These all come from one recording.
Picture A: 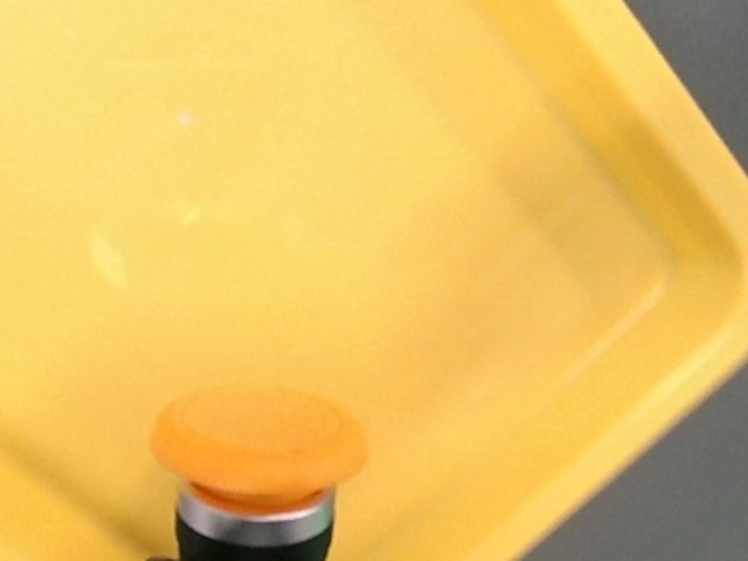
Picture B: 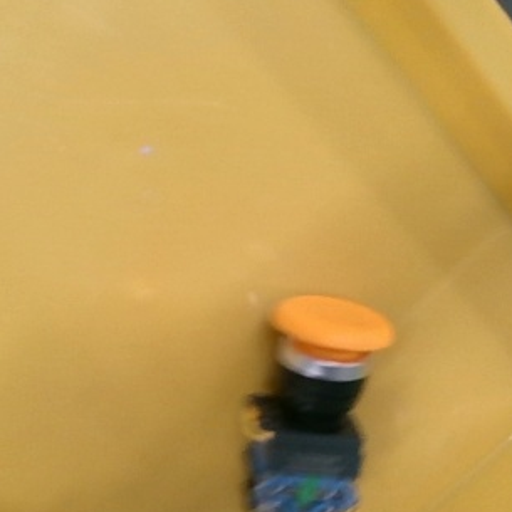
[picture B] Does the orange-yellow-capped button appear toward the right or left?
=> Right
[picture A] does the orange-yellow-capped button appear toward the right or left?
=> Left
